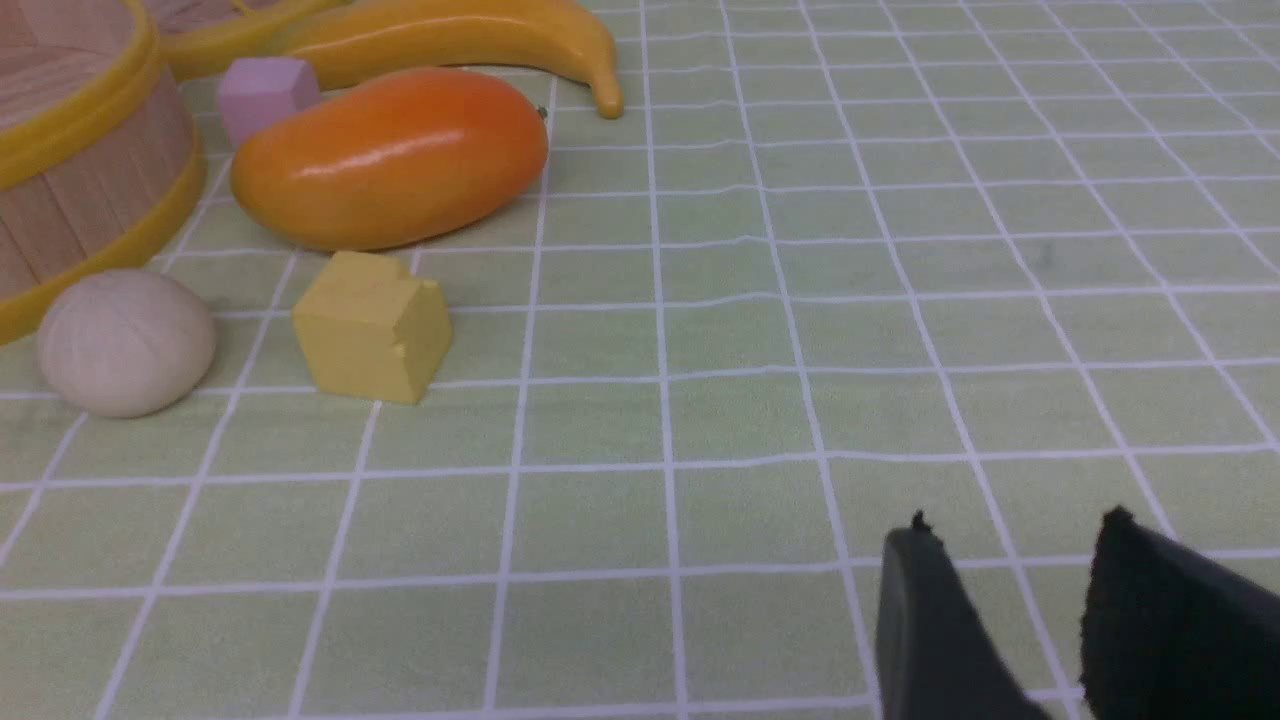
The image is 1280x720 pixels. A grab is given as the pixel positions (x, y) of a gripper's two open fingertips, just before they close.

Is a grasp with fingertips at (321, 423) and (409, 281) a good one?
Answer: Yes

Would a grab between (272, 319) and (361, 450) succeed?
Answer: No

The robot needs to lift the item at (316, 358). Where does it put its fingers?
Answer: [[290, 431], [448, 283]]

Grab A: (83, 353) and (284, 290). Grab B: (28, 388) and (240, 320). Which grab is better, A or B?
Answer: B

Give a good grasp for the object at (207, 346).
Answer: [[65, 445], [203, 291]]

